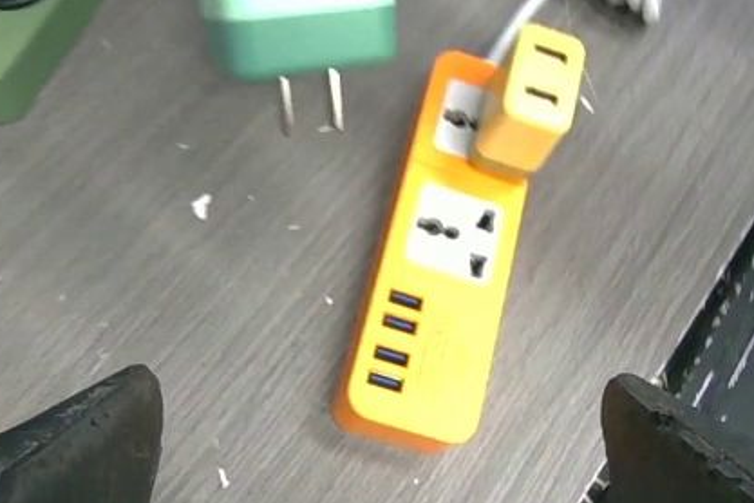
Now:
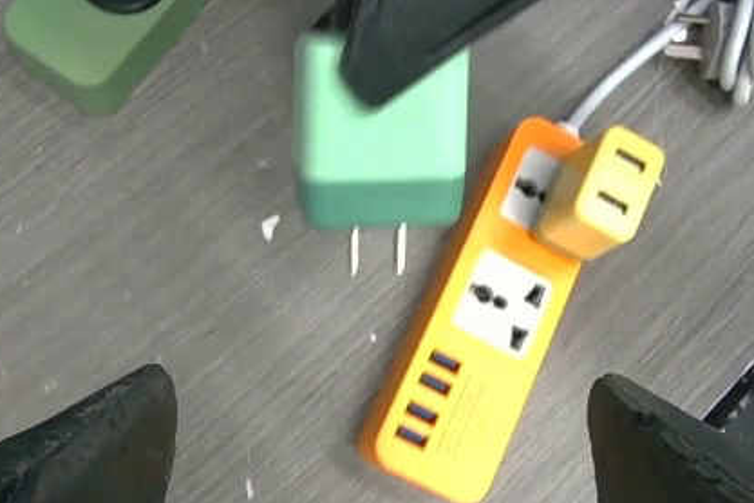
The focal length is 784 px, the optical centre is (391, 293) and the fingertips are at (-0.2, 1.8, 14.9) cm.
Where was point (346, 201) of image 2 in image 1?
[274, 41]
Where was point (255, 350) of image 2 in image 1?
[207, 331]
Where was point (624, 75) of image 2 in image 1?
[533, 8]
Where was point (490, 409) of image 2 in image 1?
[463, 340]
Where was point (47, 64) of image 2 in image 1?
out of view
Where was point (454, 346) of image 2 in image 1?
[412, 282]
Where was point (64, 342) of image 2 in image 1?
out of view
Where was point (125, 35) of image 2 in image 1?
[18, 29]
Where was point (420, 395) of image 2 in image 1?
[386, 338]
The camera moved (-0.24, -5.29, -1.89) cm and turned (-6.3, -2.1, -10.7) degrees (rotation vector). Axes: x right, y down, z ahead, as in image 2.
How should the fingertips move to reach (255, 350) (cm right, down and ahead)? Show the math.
Same point in image 1: (207, 331)
Lens distortion: small
Corrected for the turn = (207, 331) rotated by (6.3, 2.1, 10.7) degrees = (241, 213)
Shift in y = 213 − 350 = -137 px
Pixels from centre = 213 − 293 = -80 px
Depth = (focal length × move down − pixels from centre × move ahead) ÷ shift = (784 × (-5.29) − (-80) × (-1.89)) ÷ (-137) = (-4147.36 − 151.2) ÷ (-137) = -4298.56 ÷ (-137) = 31.4 cm
Right of the camera = (x − centre x) × depth ÷ focal length = (255 − 391) × 31.4 ÷ 784 = -5.4 cm
Down from the camera = (y − centre y) × depth ÷ focal length = (350 − 293) × 31.4 ÷ 784 = 2.3 cm
From the fingertips = (right, down, depth) − fingertips = (-5.4, 2.3, 31.4) − (-0.2, 1.8, 14.9) = (-5.2, 0.5, 16.5) cm
If I closed now, would that point be between the fingertips? no
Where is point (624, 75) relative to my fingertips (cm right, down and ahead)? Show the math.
Same point in image 1: (533, 8)
Lens distortion: small
Corrected for the turn = (533, 8) rotated by (6.3, 2.1, 10.7) degrees = (632, -60)
Shift in y = -60 − 75 = -135 px
Pixels from centre = -60 − 293 = -353 px
Depth = (focal length × move down − pixels from centre × move ahead) ÷ shift = (784 × (-5.29) − (-353) × (-1.89)) ÷ (-135) = (-4147.36 − 667.17) ÷ (-135) = -4814.53 ÷ (-135) = 35.7 cm
Right of the camera = (x − centre x) × depth ÷ focal length = (624 − 391) × 35.7 ÷ 784 = 10.6 cm
Down from the camera = (y − centre y) × depth ÷ focal length = (75 − 293) × 35.7 ÷ 784 = -9.9 cm
From the fingertips = (right, down, depth) − fingertips = (10.6, -9.9, 35.7) − (-0.2, 1.8, 14.9) = (10.8, -11.7, 20.8) cm
If I closed now, would that point be between the fingertips? no
